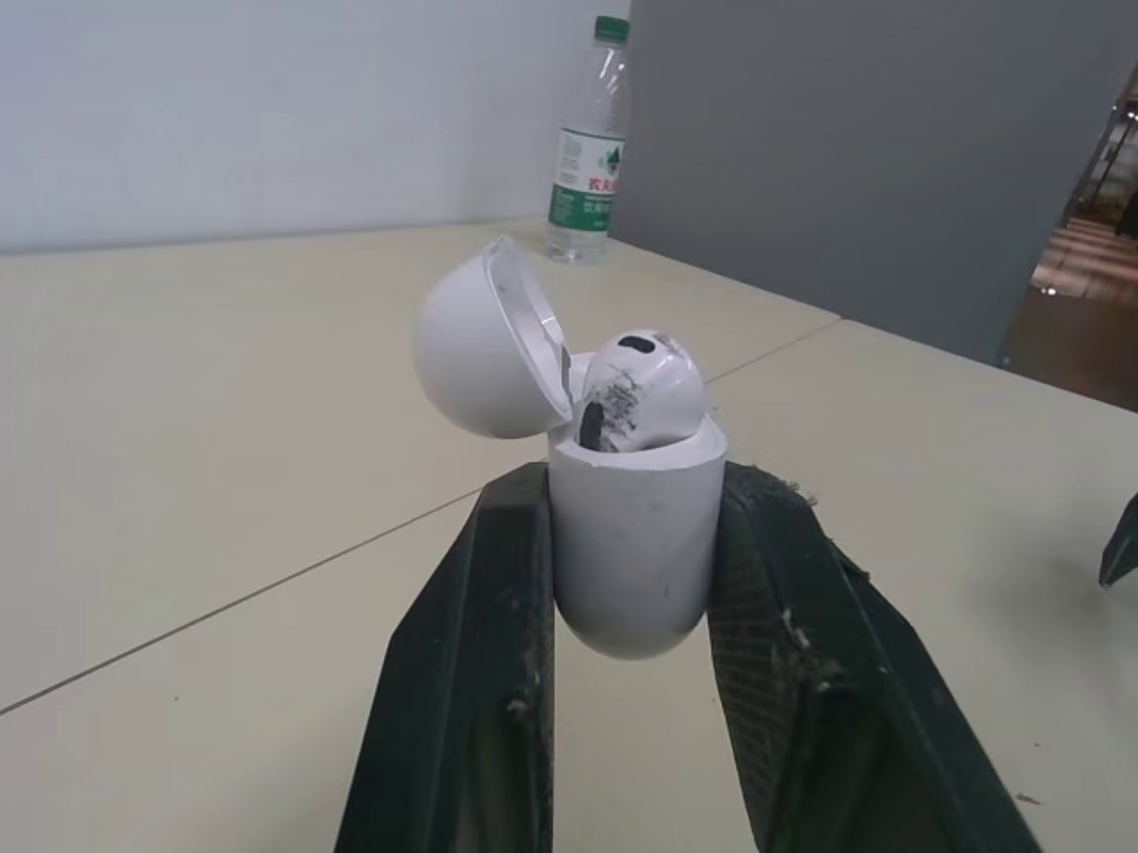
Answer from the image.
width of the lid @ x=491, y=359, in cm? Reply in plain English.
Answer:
The breadth of the lid @ x=491, y=359 is about 1.7 cm.
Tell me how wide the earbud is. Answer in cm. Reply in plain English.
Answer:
The width across the earbud works out to 1.3 cm.
